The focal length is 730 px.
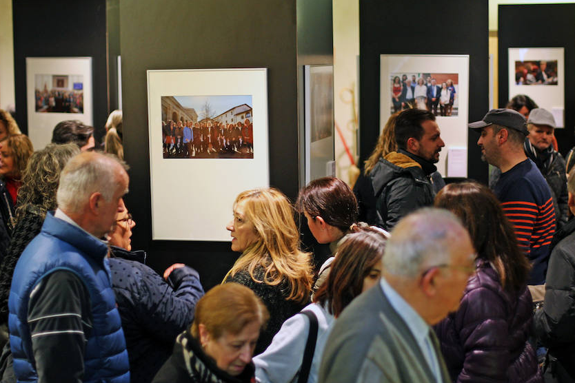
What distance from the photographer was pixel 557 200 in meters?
6.13

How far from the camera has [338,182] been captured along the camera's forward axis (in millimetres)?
3455

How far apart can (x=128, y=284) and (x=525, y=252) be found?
2339 mm

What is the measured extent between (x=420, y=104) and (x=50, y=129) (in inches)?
144

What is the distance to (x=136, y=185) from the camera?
4408 millimetres

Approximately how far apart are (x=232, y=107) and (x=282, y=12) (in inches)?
23.8

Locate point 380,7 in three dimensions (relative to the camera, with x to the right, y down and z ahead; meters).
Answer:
(0.84, -1.68, 6.61)

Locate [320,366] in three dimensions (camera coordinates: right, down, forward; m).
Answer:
(0.08, 0.40, 1.67)

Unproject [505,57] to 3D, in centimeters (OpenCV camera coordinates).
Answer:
(264, -163, 880)

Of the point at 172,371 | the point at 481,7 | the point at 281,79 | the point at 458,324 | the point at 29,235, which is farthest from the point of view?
the point at 481,7

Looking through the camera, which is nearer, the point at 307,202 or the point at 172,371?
the point at 172,371

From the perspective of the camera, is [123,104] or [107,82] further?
[107,82]

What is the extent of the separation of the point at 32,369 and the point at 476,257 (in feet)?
5.24

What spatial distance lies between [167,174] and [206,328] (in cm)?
230

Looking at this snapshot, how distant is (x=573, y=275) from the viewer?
3141 millimetres

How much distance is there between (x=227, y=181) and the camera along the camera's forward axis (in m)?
4.22

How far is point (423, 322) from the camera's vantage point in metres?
1.67

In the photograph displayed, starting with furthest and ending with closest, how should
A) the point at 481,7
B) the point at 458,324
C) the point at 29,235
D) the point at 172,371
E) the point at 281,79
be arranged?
1. the point at 481,7
2. the point at 281,79
3. the point at 29,235
4. the point at 458,324
5. the point at 172,371

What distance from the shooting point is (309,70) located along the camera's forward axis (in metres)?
4.37

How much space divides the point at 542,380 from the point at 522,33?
6683 millimetres

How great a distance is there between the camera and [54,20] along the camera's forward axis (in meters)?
7.13

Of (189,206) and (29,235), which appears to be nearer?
(29,235)

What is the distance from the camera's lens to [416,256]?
5.28 ft
